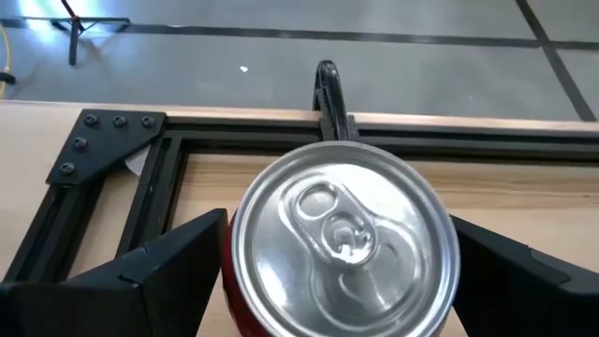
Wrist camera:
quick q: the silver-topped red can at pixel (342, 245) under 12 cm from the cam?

Yes.

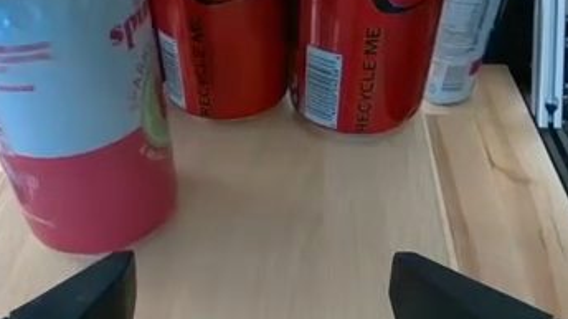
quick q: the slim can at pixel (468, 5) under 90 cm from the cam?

Yes.

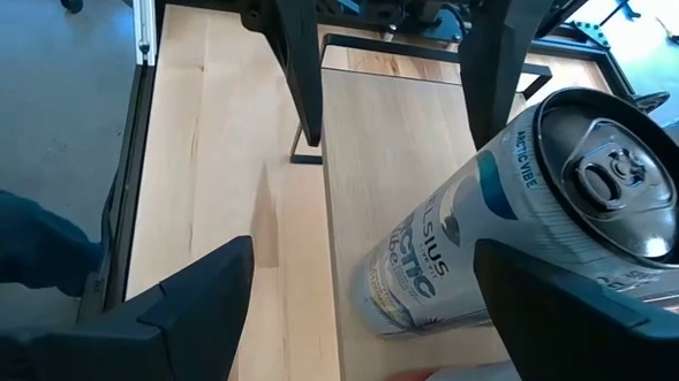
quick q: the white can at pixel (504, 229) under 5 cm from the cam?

No.

